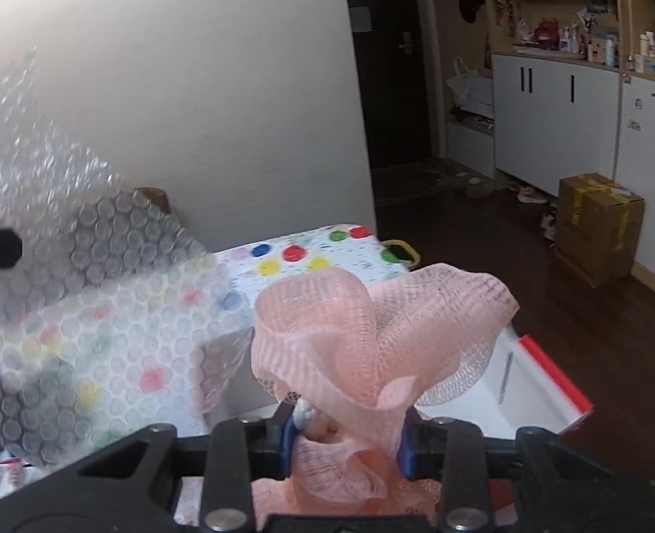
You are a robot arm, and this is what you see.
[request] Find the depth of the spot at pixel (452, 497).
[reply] About 59 mm
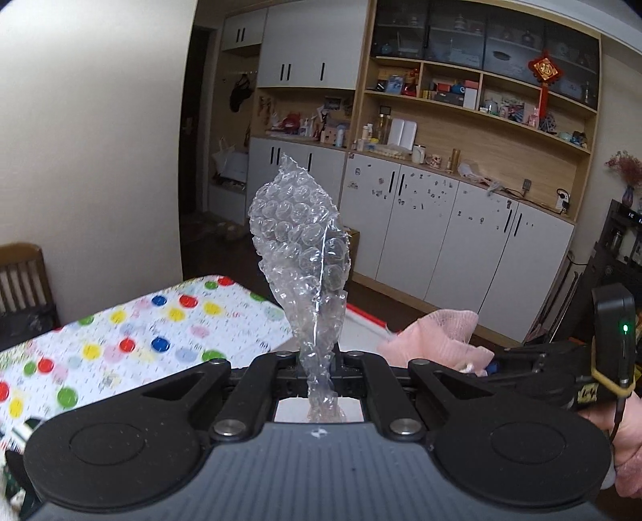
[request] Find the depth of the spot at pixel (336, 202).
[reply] About 2187 mm
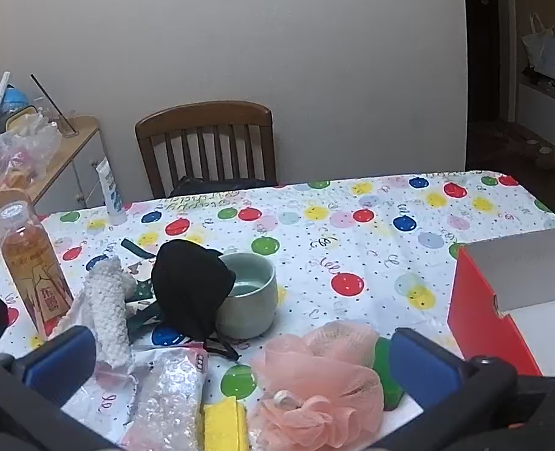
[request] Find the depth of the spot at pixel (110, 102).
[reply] About 1386 mm
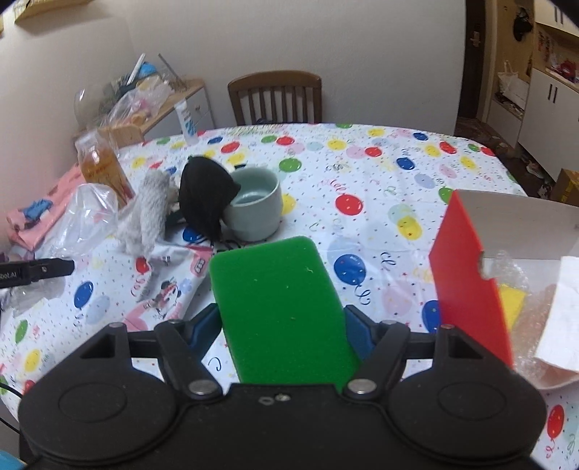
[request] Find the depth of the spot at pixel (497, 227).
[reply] About 253 mm
